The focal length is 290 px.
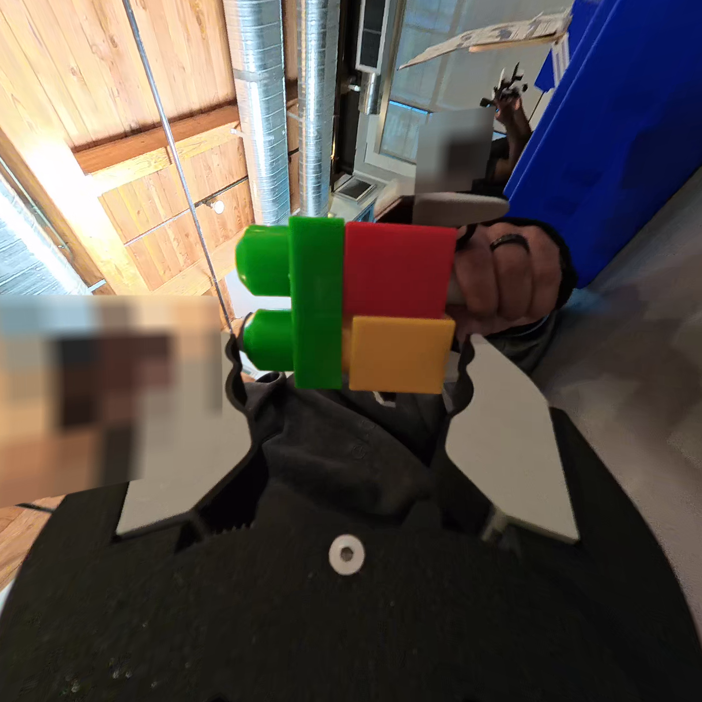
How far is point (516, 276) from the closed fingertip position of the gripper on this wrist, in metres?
0.105

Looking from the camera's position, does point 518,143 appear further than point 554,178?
Yes

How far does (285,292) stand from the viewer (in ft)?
0.352

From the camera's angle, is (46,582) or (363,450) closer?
(46,582)

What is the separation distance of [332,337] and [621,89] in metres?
0.255

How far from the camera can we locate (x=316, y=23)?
2520mm

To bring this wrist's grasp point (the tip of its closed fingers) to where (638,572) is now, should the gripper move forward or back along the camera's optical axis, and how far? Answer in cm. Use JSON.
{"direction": "back", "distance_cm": 9.3}

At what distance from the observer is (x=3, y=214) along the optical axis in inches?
48.93

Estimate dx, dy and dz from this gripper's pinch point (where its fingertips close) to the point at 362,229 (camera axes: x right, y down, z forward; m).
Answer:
(0.004, -0.031, -0.046)

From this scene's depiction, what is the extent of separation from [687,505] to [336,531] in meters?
0.356

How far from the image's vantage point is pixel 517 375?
0.097 meters

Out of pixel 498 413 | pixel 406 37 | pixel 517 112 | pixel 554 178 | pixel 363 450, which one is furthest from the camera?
pixel 406 37

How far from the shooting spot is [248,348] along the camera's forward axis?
0.113 meters

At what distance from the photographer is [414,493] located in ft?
1.325

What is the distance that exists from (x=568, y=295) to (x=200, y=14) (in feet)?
11.978

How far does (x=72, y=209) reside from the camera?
1663 mm

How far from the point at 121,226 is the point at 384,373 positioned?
325.0 cm

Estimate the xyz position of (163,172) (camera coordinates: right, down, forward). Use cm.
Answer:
(-166.6, -158.2, 261.4)

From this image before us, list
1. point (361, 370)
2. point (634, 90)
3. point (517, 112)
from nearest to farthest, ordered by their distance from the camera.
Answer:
1. point (361, 370)
2. point (634, 90)
3. point (517, 112)

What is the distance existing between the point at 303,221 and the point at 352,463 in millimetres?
397

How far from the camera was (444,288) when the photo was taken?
0.107 m

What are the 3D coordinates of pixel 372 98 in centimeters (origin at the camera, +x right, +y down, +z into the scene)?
(28.0, -330.8, 386.0)

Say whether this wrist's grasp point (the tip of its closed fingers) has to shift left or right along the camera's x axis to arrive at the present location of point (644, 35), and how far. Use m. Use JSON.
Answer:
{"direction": "right", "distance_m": 0.171}

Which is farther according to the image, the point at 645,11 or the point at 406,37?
the point at 406,37

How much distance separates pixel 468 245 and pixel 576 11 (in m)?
2.018

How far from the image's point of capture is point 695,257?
0.170 metres

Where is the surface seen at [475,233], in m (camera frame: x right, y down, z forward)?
(0.075, -0.070, 0.177)
